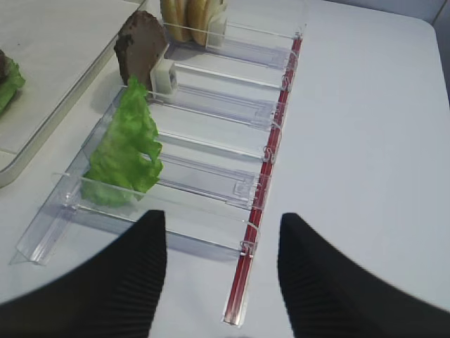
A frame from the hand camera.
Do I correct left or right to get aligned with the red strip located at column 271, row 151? Right.
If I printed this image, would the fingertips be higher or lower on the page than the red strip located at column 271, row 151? Lower.
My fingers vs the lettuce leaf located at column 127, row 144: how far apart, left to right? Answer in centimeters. Left by 8 cm.
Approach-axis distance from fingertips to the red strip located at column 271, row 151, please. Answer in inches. Approximately 10 in.
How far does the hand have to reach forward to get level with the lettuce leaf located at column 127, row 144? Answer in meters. Approximately 0.16 m.
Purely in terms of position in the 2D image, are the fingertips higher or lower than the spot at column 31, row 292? Higher.
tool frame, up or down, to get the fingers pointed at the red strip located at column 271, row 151 Down.
